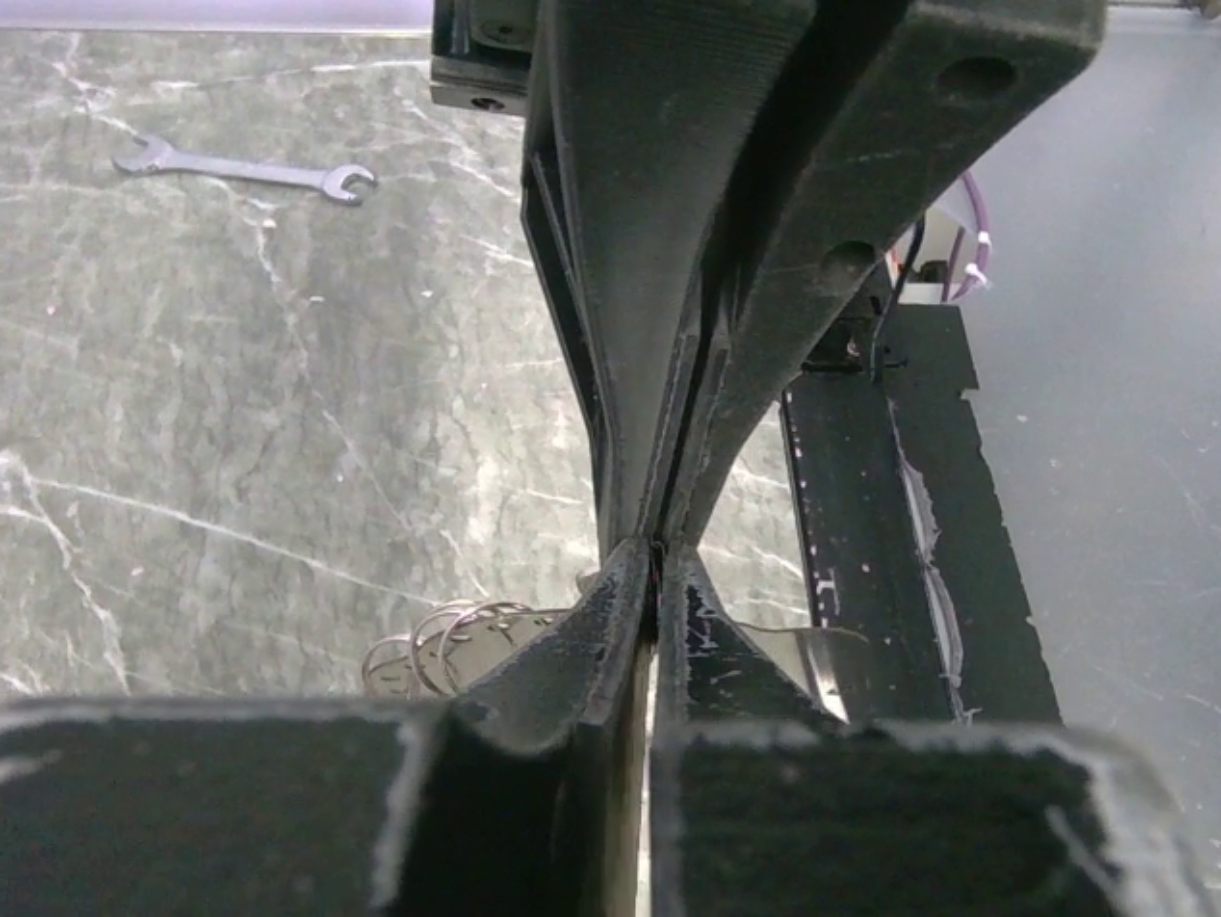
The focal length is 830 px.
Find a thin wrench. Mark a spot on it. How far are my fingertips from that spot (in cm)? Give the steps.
Where the fingertips would meet: at (661, 557), depth ≈ 14.9 cm
Thin wrench: at (160, 157), depth ≈ 55.6 cm
Forward = object depth - fingertip depth = 55.6 - 14.9 = 40.7 cm
Right of the fingertips ≈ -35.5 cm
Down from the fingertips ≈ -22.2 cm
Total distance = sqrt(forward^2 + right^2 + down^2) = sqrt(40.7^2 + (-35.5)^2 + (-22.2)^2) = 58.4 cm
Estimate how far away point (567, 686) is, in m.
0.084
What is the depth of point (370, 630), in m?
0.418
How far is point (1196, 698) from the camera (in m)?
0.434
